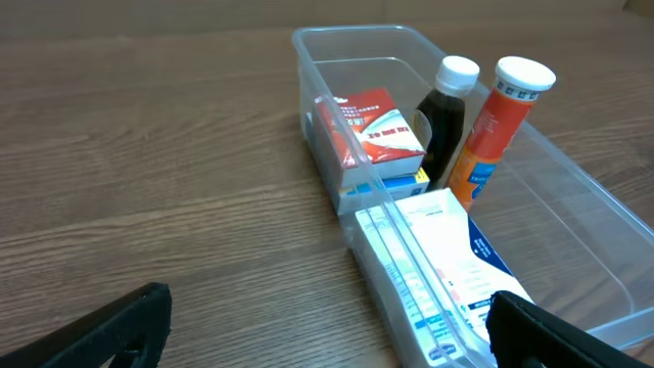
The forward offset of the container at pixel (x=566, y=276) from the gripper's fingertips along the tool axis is 13.5 cm.
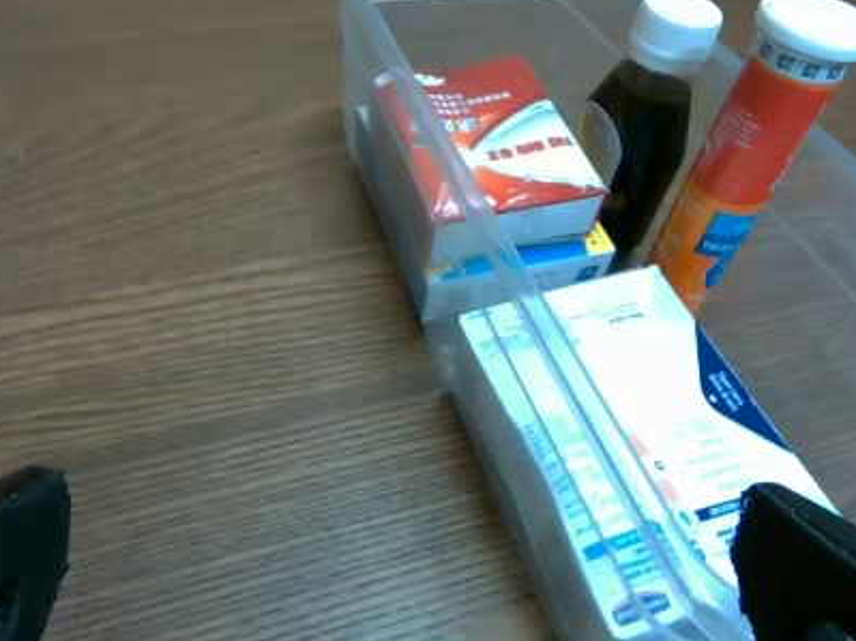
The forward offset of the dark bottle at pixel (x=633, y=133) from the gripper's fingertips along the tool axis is 19.5 cm.
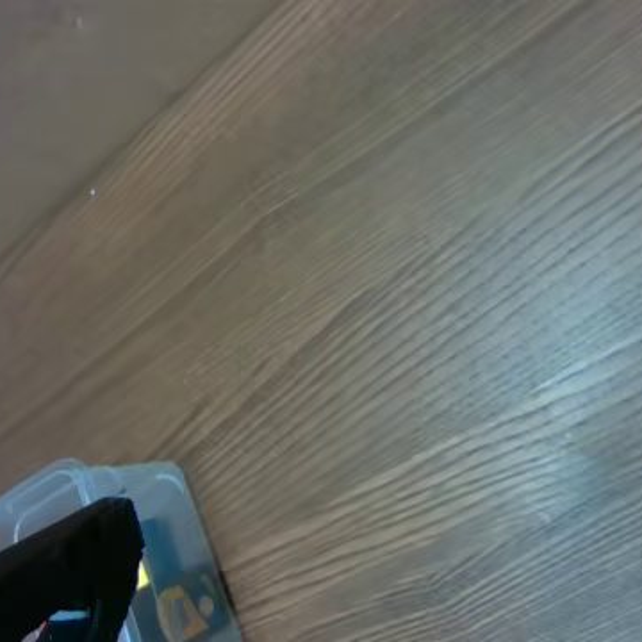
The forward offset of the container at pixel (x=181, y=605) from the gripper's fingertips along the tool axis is 21.0 cm.
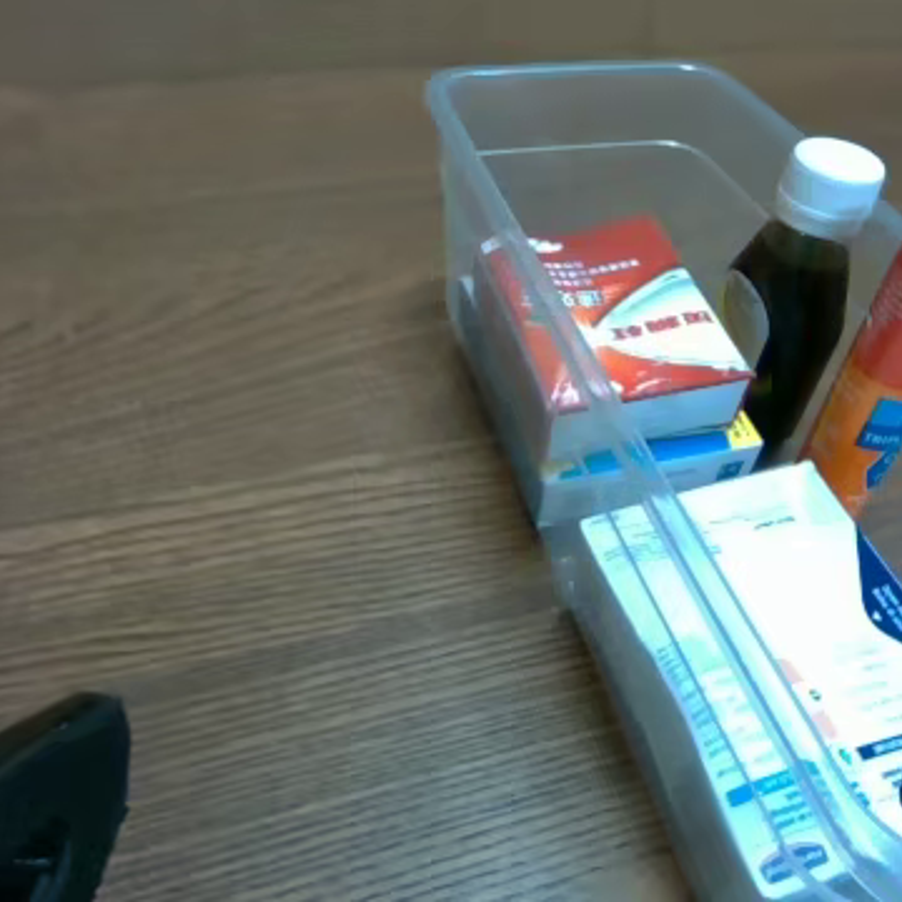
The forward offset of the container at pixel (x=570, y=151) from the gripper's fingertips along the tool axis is 29.5 cm.
